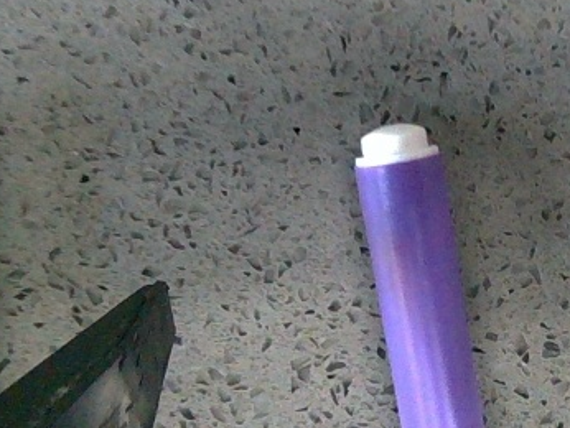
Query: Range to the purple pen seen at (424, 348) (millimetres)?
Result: Approx. 117 mm.
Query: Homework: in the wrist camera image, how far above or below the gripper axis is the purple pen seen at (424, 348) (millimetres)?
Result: Down: 16 mm.
